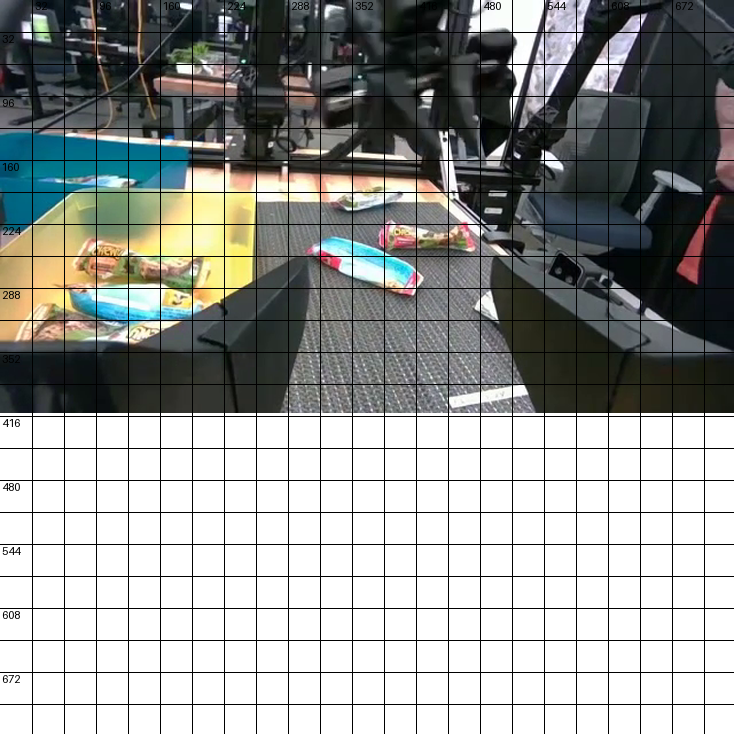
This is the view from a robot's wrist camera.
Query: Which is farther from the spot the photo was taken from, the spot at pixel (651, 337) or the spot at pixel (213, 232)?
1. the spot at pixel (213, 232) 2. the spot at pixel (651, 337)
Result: 1. the spot at pixel (213, 232)
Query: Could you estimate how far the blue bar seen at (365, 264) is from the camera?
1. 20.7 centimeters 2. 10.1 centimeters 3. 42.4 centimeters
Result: 3. 42.4 centimeters
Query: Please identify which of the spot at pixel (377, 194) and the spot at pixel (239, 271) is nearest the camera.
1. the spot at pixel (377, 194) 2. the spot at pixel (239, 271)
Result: 2. the spot at pixel (239, 271)
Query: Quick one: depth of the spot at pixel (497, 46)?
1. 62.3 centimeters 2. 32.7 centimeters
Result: 2. 32.7 centimeters
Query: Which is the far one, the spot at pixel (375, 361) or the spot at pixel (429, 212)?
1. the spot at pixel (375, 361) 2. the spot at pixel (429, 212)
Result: 2. the spot at pixel (429, 212)
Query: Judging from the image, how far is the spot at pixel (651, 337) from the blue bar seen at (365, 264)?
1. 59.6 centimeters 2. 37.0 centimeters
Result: 2. 37.0 centimeters
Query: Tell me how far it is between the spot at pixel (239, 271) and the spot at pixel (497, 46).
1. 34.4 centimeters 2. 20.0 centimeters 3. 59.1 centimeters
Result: 1. 34.4 centimeters
